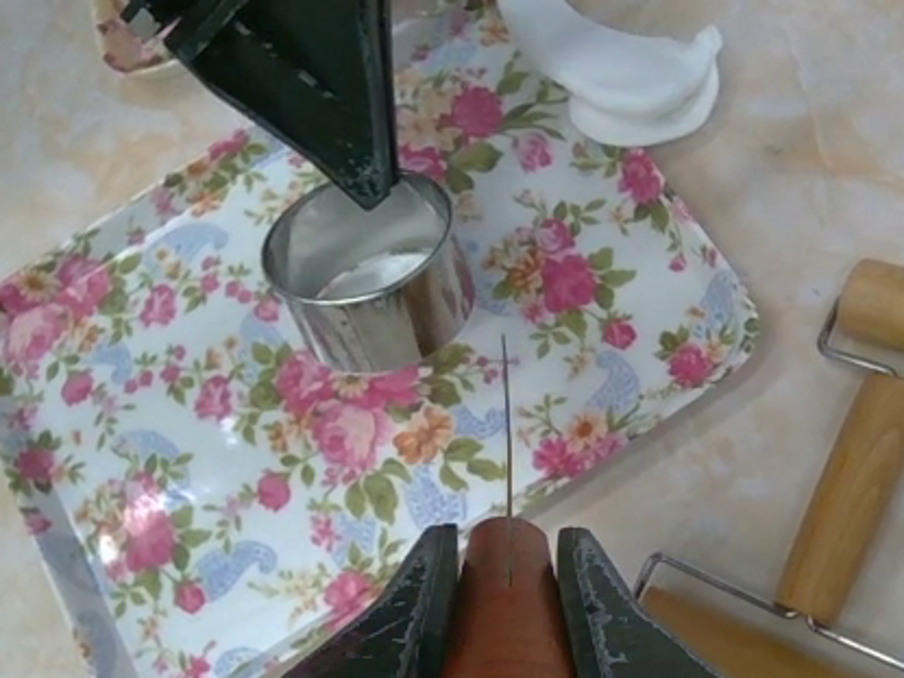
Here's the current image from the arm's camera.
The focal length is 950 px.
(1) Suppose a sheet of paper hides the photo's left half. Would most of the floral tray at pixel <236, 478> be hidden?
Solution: Yes.
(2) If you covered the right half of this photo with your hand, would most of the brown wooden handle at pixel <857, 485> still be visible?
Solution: No.
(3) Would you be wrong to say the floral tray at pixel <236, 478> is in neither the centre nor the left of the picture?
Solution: Yes.
